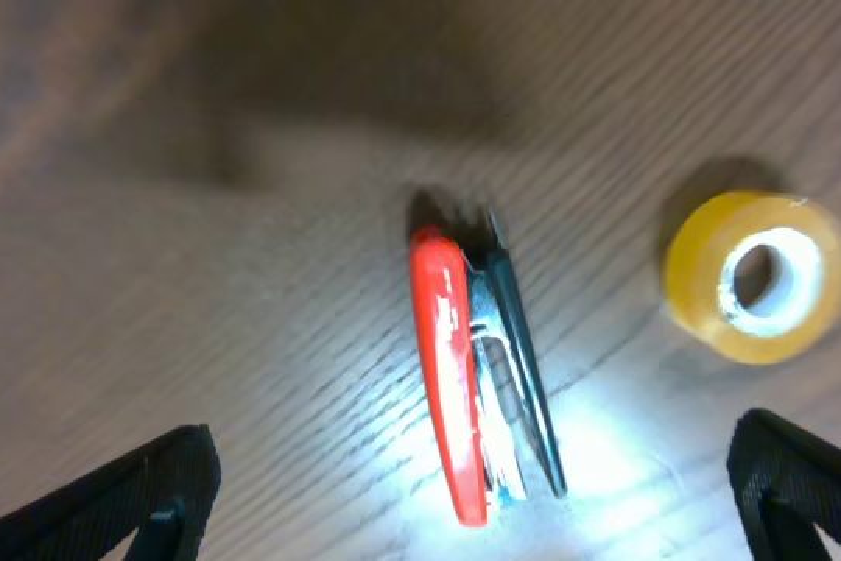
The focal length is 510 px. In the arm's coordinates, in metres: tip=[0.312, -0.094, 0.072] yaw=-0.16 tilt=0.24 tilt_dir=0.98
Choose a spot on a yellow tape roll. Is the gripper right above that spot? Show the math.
Yellow tape roll: at (762, 332)
Where the gripper would land: (435, 351)
Error right in the image ≈ 0.108 m
Error up in the image ≈ 0.003 m
Image right, in the arm's axes = (cos(yaw), sin(yaw)) = (cos(-0.16), sin(-0.16)) = (0.987, -0.159)
Image up, in the arm's axes = (-sin(yaw), cos(yaw)) = (0.159, 0.987)
Move = error right × image right + error up × image up = 0.108 × (0.987, -0.159) + 0.003 × (0.159, 0.987) = (0.107, -0.014) m
New position = tip + move = (0.312, -0.094) + (0.107, -0.014) = (0.419, -0.108) m
Length of the move = √(0.107² + (-0.014)²) = 0.108 m
Lined up (within 0.02 m)? 0.108 ≥ 0.02, so no
